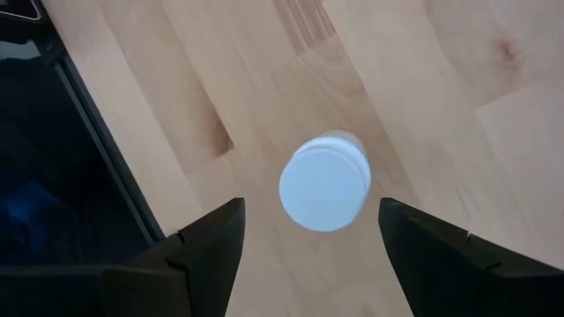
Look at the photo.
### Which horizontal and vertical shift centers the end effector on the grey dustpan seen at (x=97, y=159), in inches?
No grey dustpan in view.

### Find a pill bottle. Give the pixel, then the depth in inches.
(x=325, y=181), 4.4 inches

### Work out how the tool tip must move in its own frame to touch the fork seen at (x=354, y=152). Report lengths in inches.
No fork in view.

